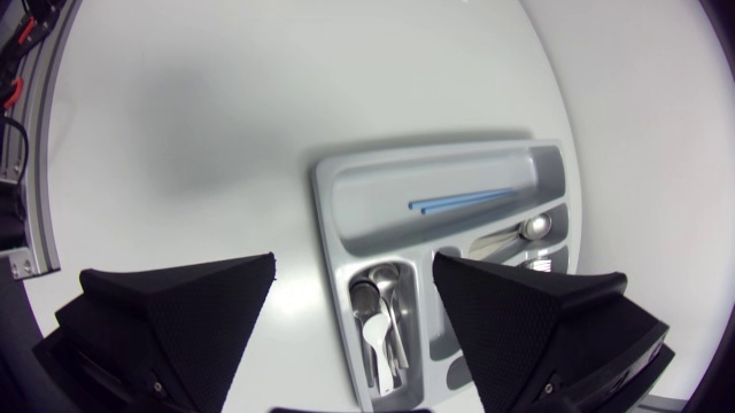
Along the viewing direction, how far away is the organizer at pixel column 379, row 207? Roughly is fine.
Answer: ~25 cm
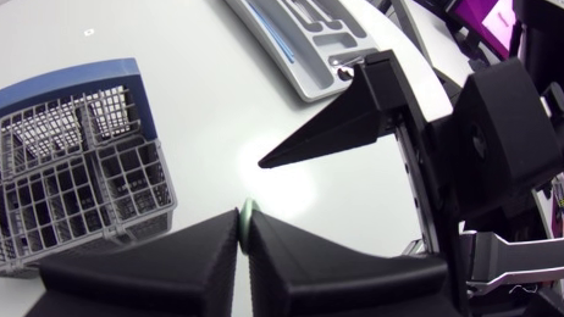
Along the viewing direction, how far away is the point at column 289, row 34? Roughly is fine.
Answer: ~51 cm
